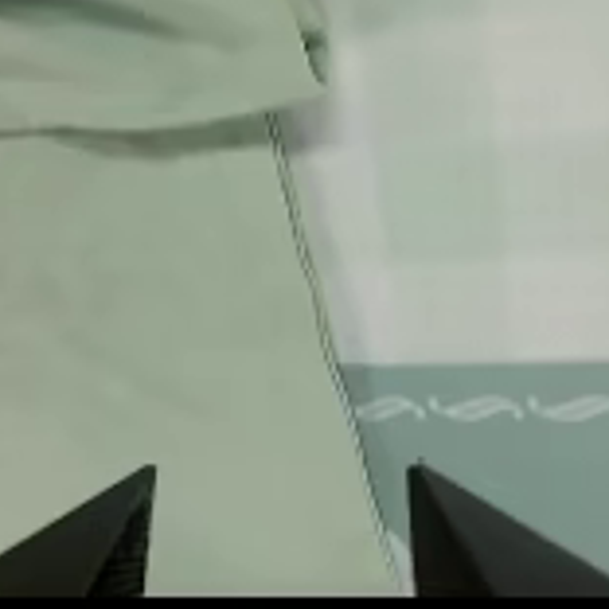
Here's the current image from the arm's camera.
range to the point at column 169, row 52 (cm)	31.5
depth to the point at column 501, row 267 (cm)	30.7
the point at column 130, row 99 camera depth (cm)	32.5
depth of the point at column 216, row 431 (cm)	36.7
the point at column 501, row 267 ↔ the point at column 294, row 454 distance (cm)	11.4
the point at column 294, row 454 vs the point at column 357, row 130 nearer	point at column 357, row 130
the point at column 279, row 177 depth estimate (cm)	31.9
